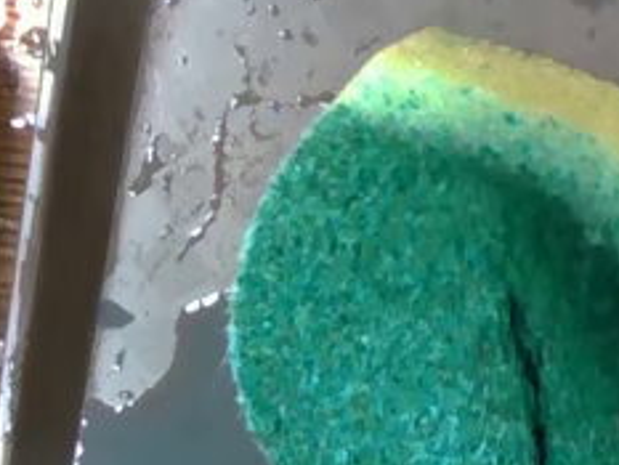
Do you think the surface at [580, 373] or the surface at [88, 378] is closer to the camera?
The surface at [580, 373]
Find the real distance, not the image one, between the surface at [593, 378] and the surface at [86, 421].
16.0 centimetres
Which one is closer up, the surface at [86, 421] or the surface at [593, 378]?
The surface at [593, 378]
